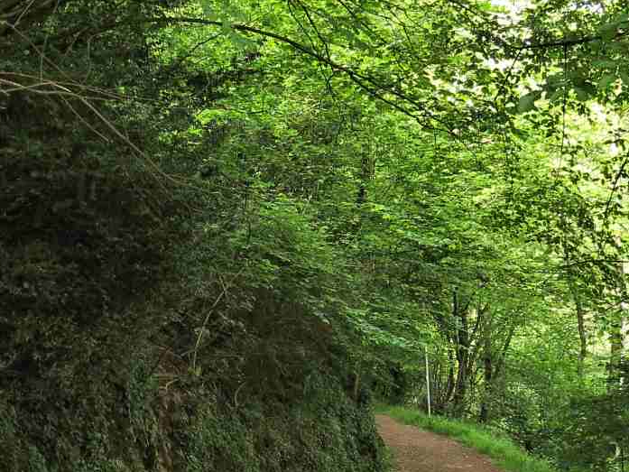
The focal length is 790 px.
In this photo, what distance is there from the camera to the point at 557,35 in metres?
7.57

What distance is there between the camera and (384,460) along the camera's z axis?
61.4 ft

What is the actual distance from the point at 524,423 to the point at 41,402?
22793mm

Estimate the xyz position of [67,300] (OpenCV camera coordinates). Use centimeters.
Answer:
(-294, 76, 907)

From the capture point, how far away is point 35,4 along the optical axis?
836 centimetres

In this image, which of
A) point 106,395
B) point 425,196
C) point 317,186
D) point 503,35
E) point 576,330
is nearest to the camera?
point 503,35

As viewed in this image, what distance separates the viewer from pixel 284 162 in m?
12.8

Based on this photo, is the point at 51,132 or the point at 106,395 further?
the point at 106,395

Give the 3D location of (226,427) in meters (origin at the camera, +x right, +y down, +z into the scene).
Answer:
(-1.51, 3.28, 13.17)

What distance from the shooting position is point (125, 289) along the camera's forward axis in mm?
9469

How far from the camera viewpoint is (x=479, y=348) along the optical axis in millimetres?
31174

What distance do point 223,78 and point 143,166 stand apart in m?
2.16

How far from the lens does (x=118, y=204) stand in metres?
8.98

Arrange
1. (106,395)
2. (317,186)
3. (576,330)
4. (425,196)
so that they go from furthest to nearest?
(576,330)
(425,196)
(317,186)
(106,395)

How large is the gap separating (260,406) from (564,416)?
6.24m

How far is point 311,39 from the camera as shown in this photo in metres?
9.56

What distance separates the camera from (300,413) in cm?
1575

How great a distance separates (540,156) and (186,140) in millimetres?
9830

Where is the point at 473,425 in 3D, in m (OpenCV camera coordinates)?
(5.56, 6.82, 28.63)

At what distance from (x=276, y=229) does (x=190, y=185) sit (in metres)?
3.25

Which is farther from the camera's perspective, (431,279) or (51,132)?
(431,279)

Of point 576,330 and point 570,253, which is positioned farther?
point 576,330

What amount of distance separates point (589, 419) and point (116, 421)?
6114 mm
